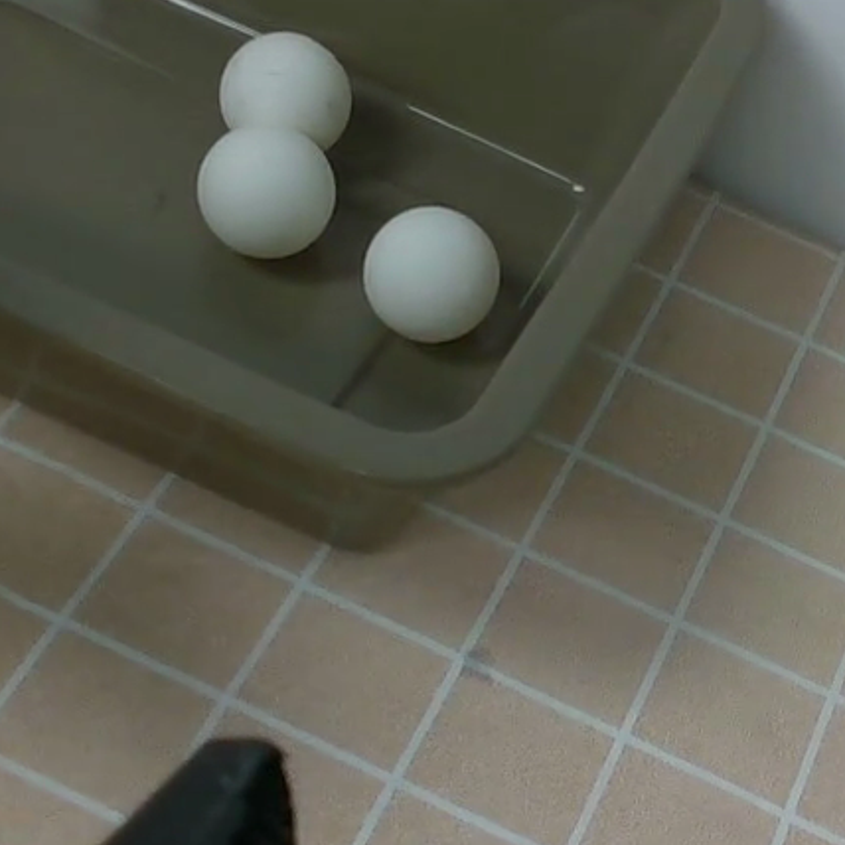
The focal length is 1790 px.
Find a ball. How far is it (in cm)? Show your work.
Position in the image: (431, 259)
Endpoints: (383, 226), (478, 321)
Size in pixels = sqrt((478 - 383)**2 + (321 - 226)**2) = 134 px
Real size ~ 3.9 cm
Distance = focal length * real size / size in pixels = 1790 * 3.9 / 134 = 52.1 cm
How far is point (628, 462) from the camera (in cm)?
53.3
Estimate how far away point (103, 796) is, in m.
0.44
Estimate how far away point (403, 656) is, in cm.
47.8
